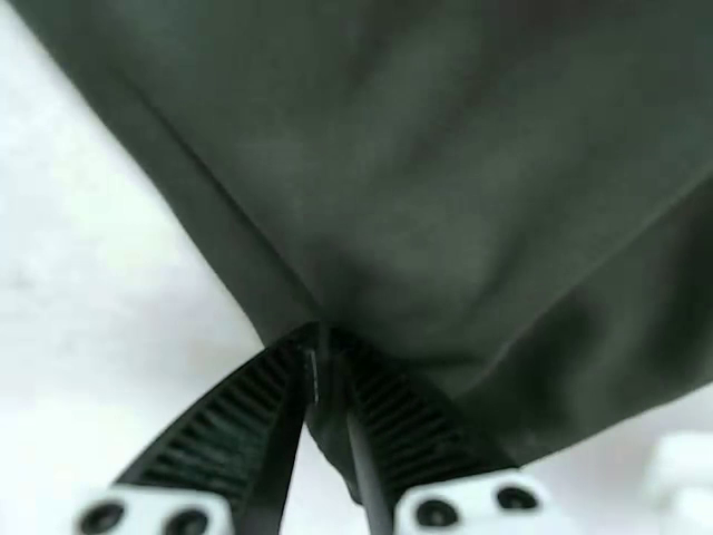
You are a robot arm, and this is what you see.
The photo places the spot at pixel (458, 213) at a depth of 12.0 cm.
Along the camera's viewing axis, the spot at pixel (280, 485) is 9.8 cm out.
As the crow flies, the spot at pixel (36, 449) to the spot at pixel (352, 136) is 13.4 cm.
